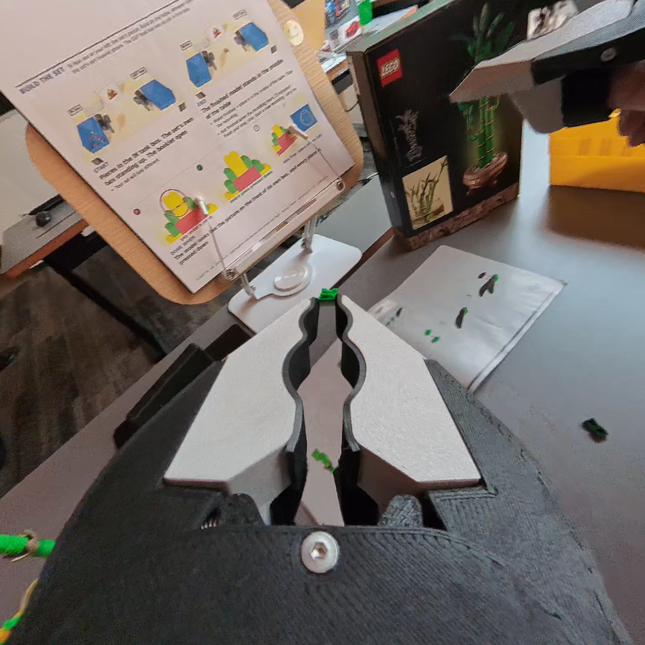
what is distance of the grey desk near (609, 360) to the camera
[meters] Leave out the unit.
0.304
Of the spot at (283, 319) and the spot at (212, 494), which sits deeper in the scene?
spot at (283, 319)
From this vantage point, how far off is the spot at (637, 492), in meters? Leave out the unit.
0.238
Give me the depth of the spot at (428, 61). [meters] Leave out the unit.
0.355
